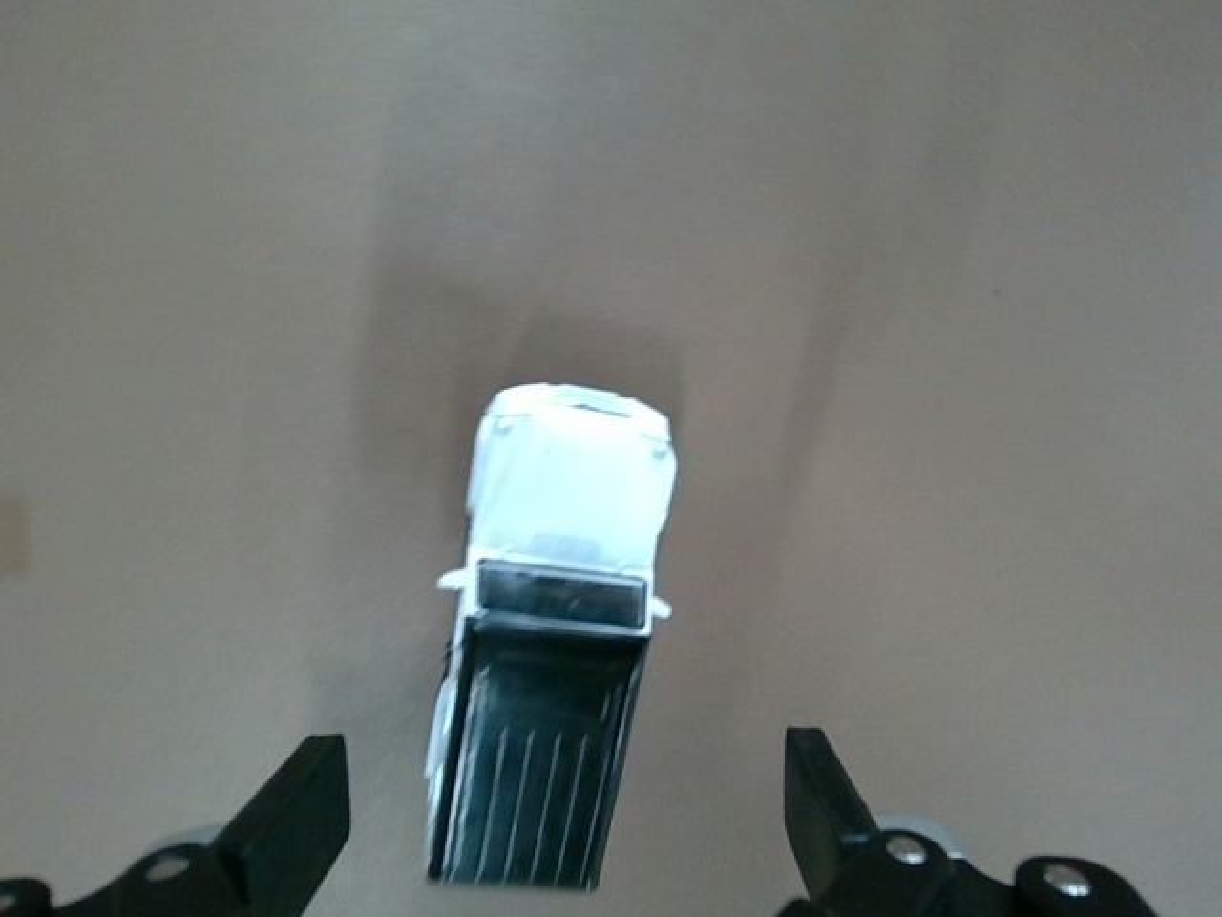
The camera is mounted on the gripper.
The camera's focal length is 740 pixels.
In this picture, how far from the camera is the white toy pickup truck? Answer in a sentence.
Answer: In this image, the depth of the white toy pickup truck is roughly 17.2 centimeters.
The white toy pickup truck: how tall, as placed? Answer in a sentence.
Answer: In this pose, the height of the white toy pickup truck is 5.4 centimeters.
